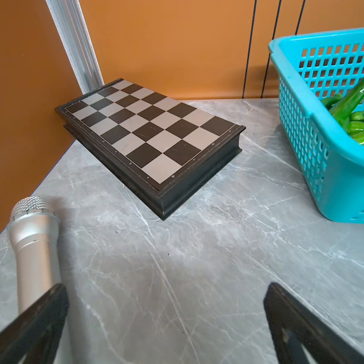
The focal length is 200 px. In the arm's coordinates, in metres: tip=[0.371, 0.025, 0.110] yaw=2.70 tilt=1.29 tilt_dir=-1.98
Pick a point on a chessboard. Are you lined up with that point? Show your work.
Chessboard: at (150, 132)
Where the gripper would land, going straight down: (180, 341)
Gap right in the image ≈ -0.030 m
Gap up in the image ≈ 0.221 m
Image right, in the arm's axes = (cos(yaw), sin(yaw)) = (cos(2.70), sin(2.70)) = (-0.904, 0.427)
Image up, in the arm's axes = (-sin(yaw), cos(yaw)) = (-0.427, -0.904)
Move = gap right × image right + gap up × image up = -0.030 × (-0.904, 0.427) + 0.221 × (-0.427, -0.904) = (-0.067, -0.213) m
Target = tip + move = (0.371, 0.025) + (-0.067, -0.213) = (0.304, -0.188) m
Length of the move = √((-0.067)² + (-0.213)²) = 0.223 m
Lined up (within 0.02 m)? 0.223 ≥ 0.02, so no
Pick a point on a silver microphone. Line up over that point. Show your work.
Silver microphone: at (33, 249)
Where the gripper would land, going straight down: (180, 341)
Gap right in the image ≈ -0.131 m
Gap up in the image ≈ 0.061 m
Image right, in the arm's axes = (cos(yaw), sin(yaw)) = (cos(2.70), sin(2.70)) = (-0.904, 0.427)
Image up, in the arm's axes = (-sin(yaw), cos(yaw)) = (-0.427, -0.904)
Move = gap right × image right + gap up × image up = -0.131 × (-0.904, 0.427) + 0.061 × (-0.427, -0.904) = (0.092, -0.111) m
Target = tip + move = (0.371, 0.025) + (0.092, -0.111) = (0.463, -0.086) m
Length of the move = √(0.092² + (-0.111)²) = 0.144 m
Lined up before moving (within 0.02 m)? 0.144 ≥ 0.02, so no
